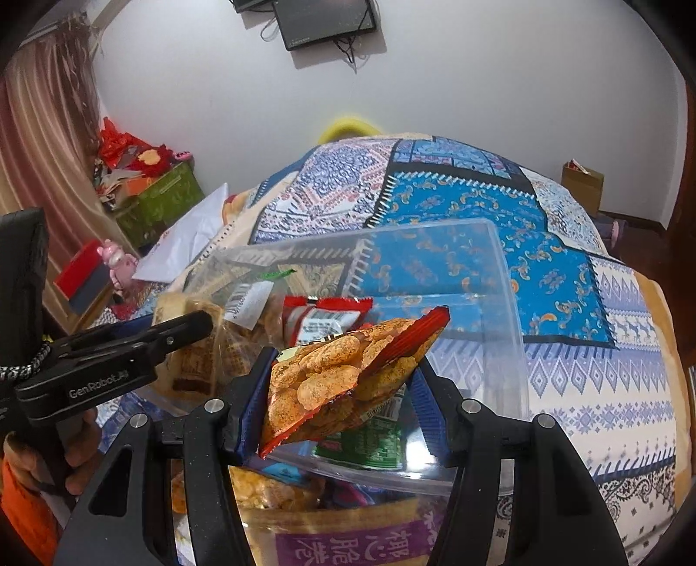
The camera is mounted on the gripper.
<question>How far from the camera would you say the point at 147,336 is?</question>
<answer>4.6 inches</answer>
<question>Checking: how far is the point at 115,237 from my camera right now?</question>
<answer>47.3 inches</answer>
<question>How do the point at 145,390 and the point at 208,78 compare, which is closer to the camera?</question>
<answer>the point at 145,390</answer>
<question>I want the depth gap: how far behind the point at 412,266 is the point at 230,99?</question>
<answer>31.6 inches</answer>
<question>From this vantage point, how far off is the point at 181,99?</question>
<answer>41.2 inches</answer>
